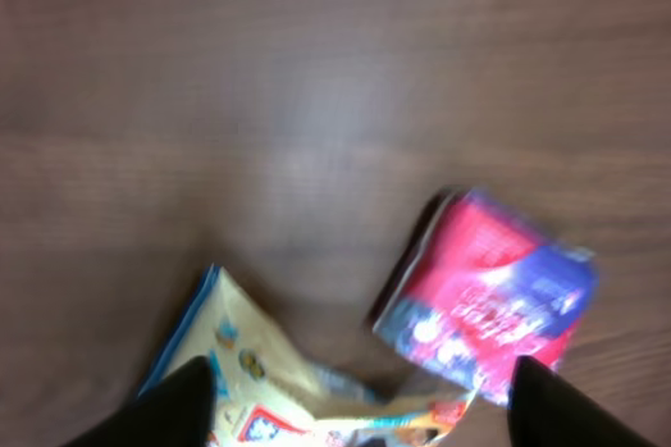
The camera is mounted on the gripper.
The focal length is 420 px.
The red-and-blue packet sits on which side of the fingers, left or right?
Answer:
right
